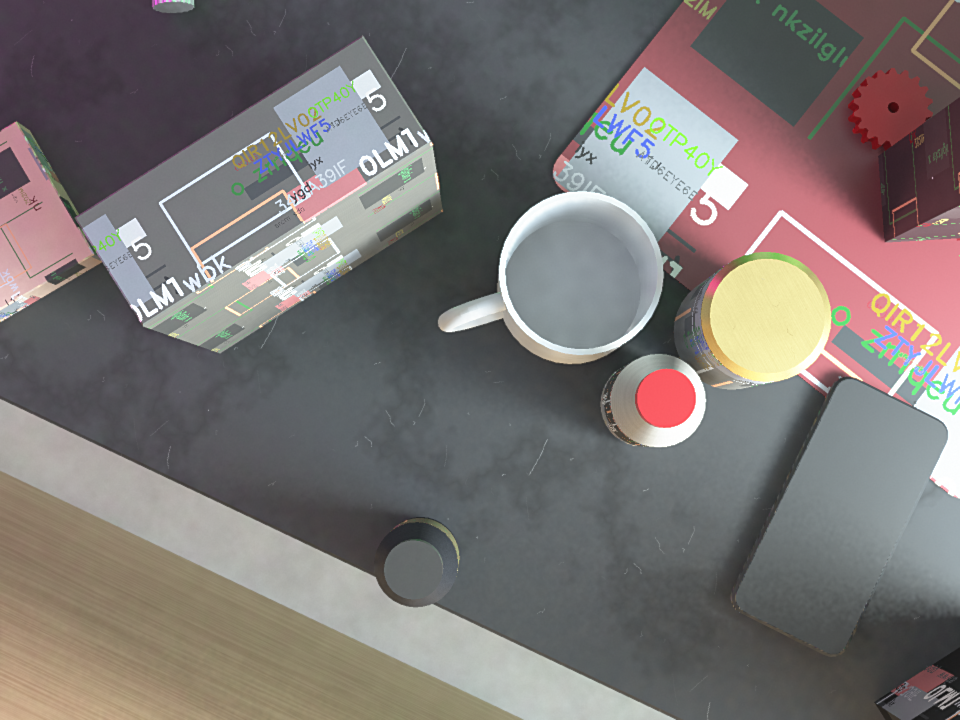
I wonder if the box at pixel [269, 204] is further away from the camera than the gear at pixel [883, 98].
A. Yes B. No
B. No
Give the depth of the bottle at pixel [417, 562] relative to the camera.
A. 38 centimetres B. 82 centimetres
B. 82 centimetres
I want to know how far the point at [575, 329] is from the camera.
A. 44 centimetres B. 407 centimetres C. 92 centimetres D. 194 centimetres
C. 92 centimetres
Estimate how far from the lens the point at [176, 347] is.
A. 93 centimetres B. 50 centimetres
A. 93 centimetres
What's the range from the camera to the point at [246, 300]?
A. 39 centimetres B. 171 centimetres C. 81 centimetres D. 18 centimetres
C. 81 centimetres
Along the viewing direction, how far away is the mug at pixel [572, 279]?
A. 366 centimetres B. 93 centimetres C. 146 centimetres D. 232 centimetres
B. 93 centimetres
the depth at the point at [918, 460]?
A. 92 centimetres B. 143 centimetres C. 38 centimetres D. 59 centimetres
A. 92 centimetres
